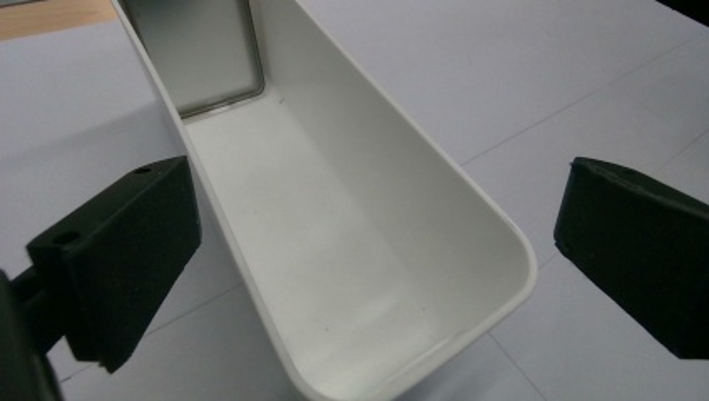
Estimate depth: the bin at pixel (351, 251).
226 mm.
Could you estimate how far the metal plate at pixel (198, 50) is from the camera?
256 mm.
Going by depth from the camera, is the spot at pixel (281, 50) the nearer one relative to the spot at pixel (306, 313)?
No.
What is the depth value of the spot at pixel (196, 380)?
177 mm.
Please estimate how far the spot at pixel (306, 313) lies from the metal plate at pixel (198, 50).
197 mm.
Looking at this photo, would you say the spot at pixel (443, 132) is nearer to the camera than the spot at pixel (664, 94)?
Yes.
